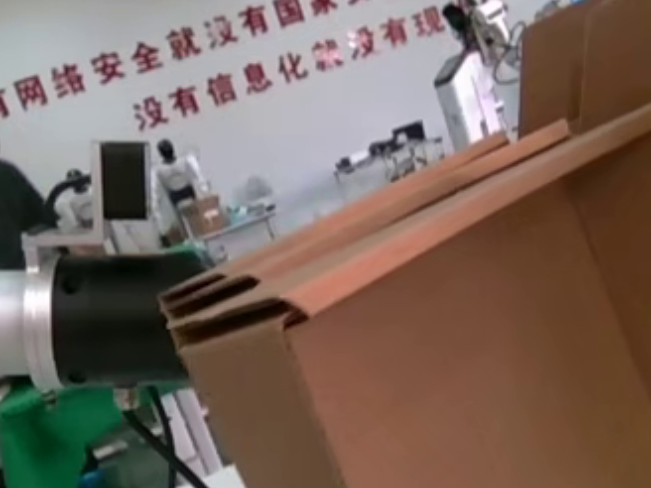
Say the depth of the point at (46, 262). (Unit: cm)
39.8 cm
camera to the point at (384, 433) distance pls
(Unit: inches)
8.7 in
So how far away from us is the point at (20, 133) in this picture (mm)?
4715 mm
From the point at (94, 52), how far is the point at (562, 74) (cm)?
484.1 cm
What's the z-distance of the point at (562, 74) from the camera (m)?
0.308 m
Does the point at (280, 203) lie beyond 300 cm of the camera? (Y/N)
Y
